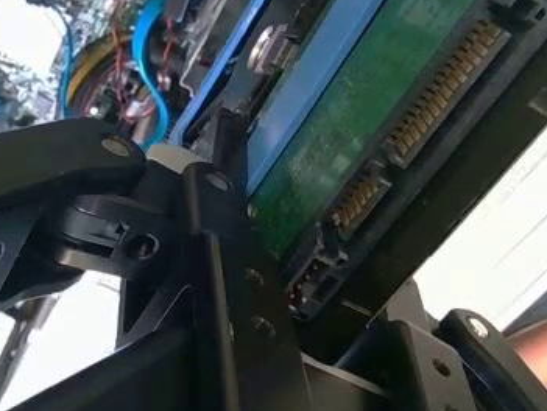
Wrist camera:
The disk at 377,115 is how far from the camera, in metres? 0.107 metres
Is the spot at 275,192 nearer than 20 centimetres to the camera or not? yes
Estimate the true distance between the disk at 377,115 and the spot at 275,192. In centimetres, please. 3.1 centimetres
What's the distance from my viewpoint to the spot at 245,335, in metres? 0.081 metres
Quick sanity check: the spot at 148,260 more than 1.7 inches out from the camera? yes
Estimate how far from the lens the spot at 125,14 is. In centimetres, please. 36.1 centimetres
